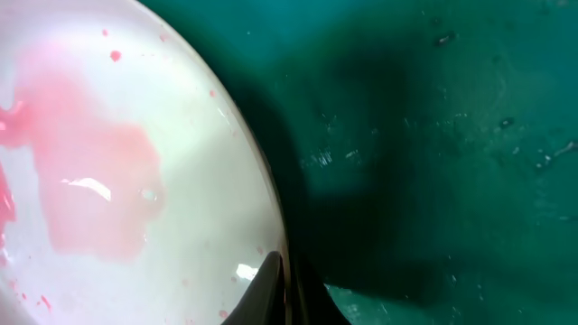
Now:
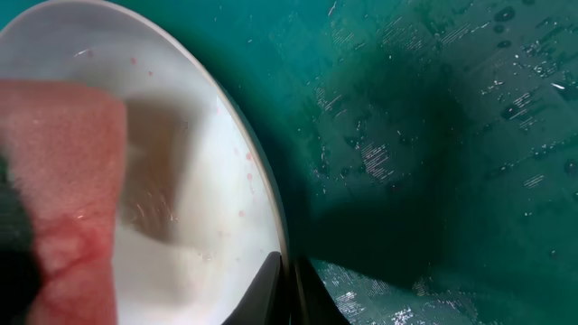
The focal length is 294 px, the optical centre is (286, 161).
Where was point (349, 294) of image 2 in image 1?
out of view
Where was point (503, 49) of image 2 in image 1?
moved
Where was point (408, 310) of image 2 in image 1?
out of view
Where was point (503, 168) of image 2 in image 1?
moved
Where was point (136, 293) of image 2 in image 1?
out of view
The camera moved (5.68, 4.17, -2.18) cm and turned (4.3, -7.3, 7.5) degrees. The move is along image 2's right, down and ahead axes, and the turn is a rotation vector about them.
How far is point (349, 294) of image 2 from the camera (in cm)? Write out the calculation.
Match in image 1: out of view, so can't triangulate
Depth ≈ 10.3 cm
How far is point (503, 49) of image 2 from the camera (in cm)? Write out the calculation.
Match in image 1: it moved, so can't triangulate
Depth ≈ 7.6 cm
